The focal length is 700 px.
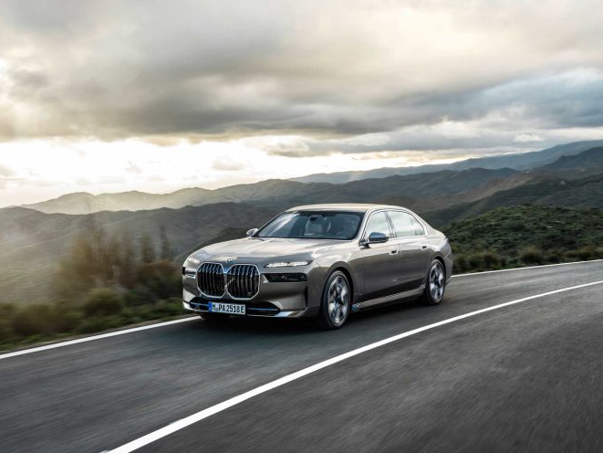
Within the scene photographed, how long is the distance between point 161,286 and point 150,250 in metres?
2.07

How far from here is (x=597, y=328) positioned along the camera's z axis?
9.30m

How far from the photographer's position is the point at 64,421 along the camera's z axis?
5.08 m

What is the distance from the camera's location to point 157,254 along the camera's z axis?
1540 centimetres

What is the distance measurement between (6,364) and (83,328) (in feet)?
8.39

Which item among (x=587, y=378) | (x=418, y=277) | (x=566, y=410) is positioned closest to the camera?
(x=566, y=410)

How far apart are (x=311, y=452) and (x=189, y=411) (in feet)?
4.27

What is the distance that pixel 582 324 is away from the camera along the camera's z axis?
960 centimetres

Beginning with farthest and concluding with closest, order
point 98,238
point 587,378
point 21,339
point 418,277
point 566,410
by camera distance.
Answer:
point 98,238, point 418,277, point 21,339, point 587,378, point 566,410

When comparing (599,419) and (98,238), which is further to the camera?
(98,238)

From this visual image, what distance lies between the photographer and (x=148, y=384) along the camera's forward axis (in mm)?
6240

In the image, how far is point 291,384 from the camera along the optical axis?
6.17 metres

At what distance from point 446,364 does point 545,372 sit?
0.94m

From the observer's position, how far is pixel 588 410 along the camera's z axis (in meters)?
5.35

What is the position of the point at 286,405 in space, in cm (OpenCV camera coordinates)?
(-12, 141, 549)

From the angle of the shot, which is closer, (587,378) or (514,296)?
(587,378)

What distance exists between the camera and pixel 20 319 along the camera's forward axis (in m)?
9.49

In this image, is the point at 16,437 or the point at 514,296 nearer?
the point at 16,437

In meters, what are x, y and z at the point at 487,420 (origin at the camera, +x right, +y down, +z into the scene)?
(1.36, 1.42, 5.09)

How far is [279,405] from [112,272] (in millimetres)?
9232

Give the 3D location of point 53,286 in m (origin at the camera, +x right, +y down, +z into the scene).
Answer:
(-4.52, 1.09, 12.65)

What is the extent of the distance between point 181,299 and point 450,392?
7.33 metres

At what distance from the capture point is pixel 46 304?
10206mm
